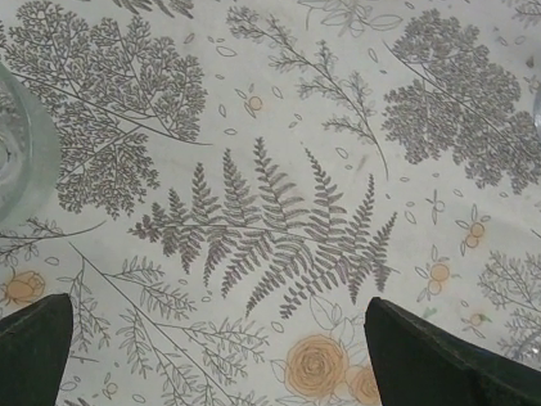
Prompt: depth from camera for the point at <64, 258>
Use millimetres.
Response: Estimated at 260 millimetres.

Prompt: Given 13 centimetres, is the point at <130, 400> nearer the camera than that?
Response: no

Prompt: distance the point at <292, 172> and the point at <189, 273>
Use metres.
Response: About 0.082 metres.

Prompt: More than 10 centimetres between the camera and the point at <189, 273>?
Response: yes

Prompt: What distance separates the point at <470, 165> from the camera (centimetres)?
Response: That's 32.9 centimetres.

